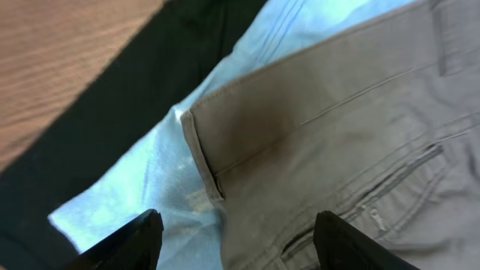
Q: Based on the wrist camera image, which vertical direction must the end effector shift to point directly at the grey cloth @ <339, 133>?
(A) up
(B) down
A

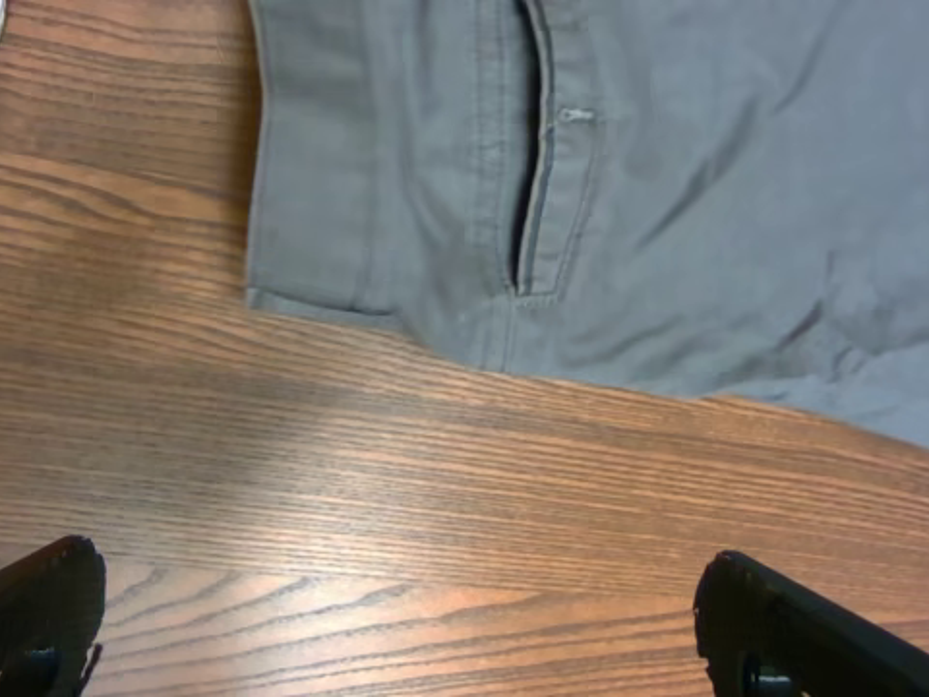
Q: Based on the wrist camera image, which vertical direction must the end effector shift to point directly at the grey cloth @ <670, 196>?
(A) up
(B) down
A

